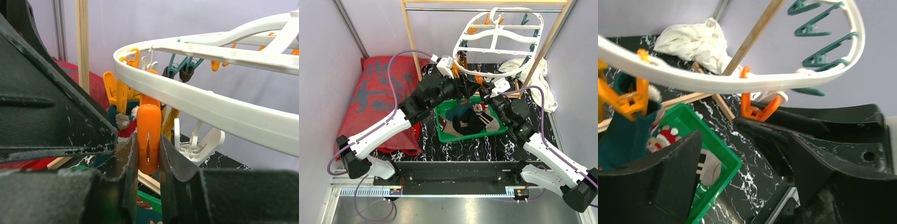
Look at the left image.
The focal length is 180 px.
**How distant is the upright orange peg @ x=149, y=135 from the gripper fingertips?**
I estimate 3.1 centimeters.

